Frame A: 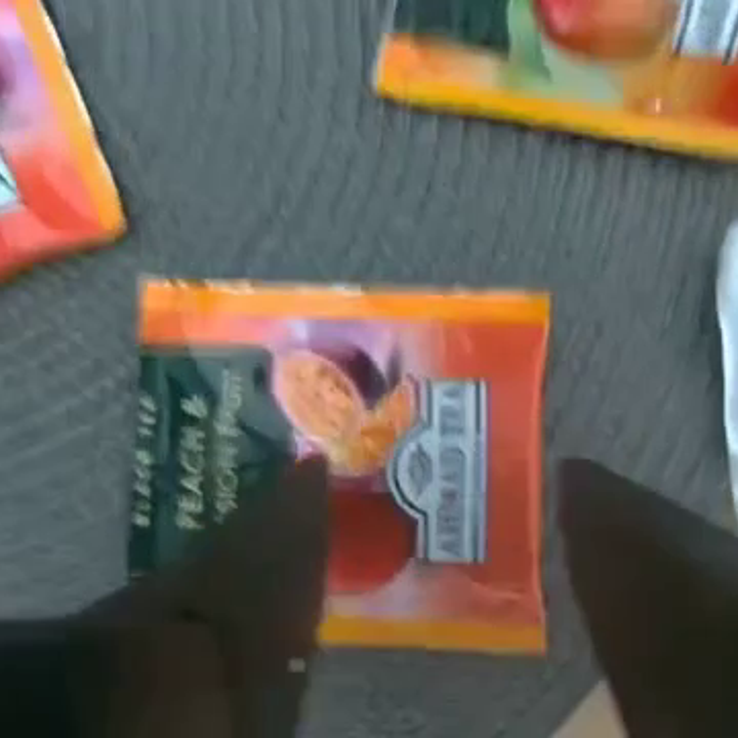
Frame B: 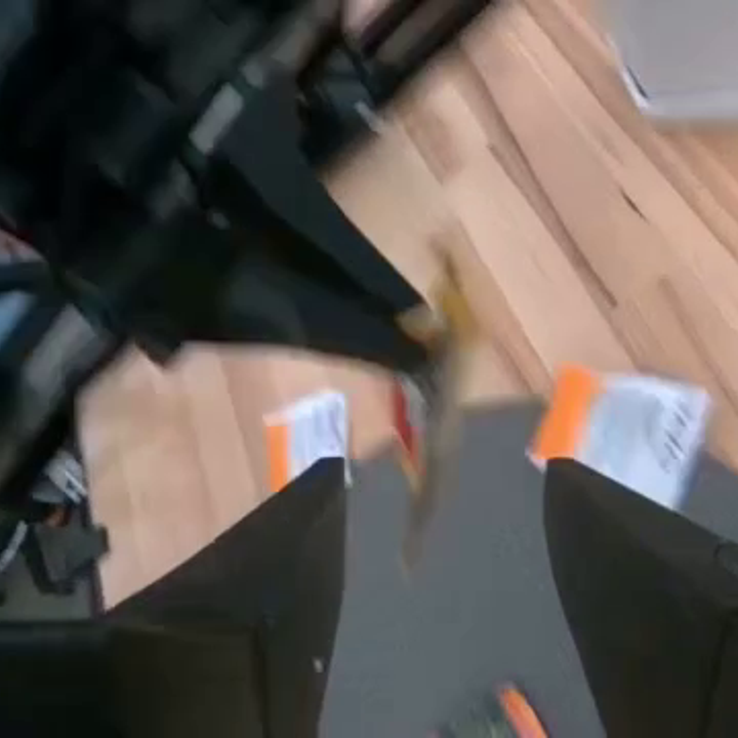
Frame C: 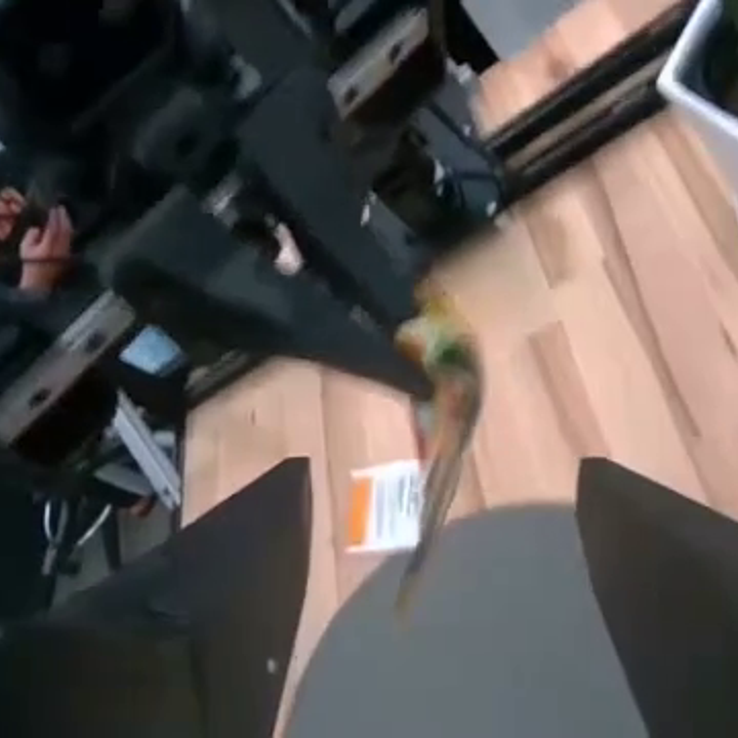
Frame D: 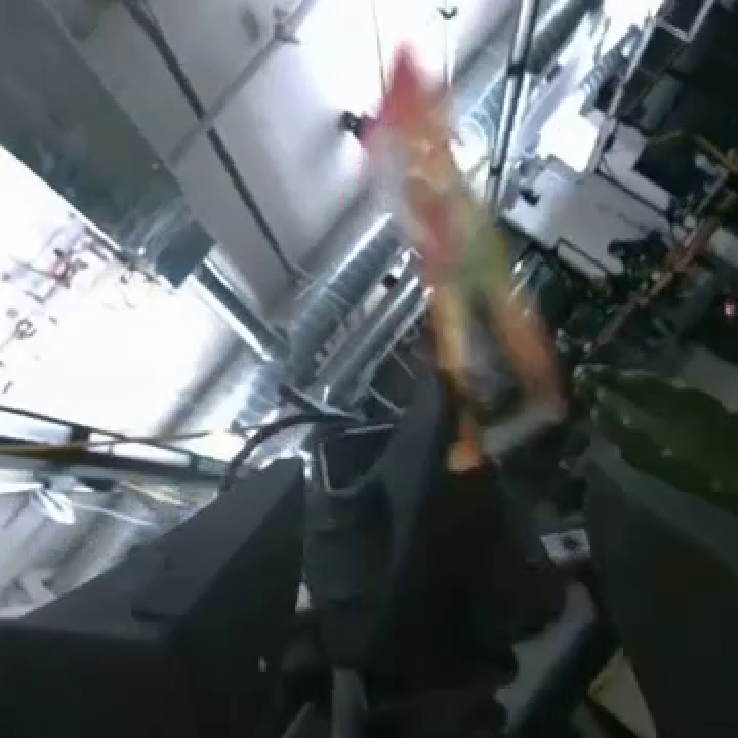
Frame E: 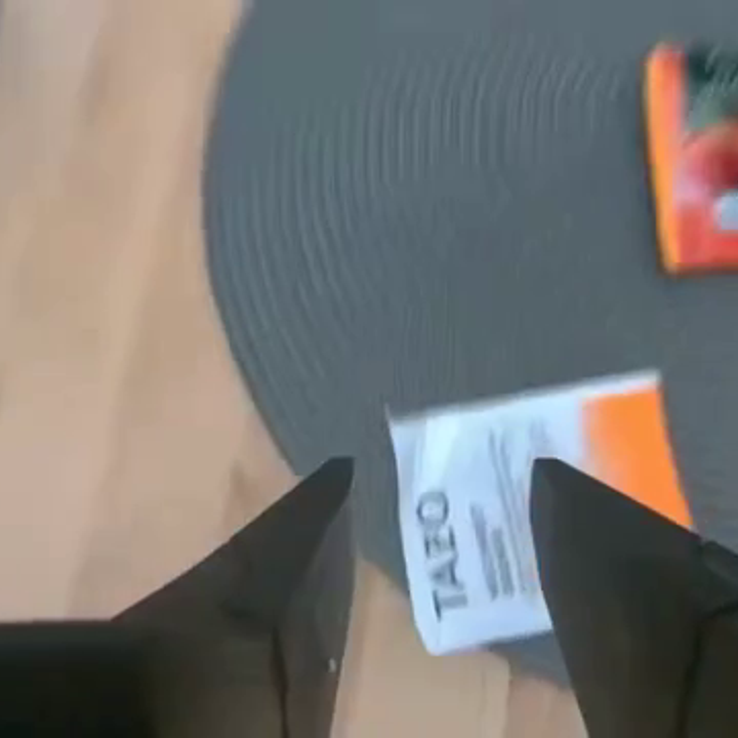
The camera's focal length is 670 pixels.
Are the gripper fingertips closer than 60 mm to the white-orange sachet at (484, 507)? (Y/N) N
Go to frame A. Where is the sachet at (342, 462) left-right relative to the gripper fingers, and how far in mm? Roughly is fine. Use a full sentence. The horizontal offset in the image from the tool tip to the sachet at (342, 462) is 18 mm left.
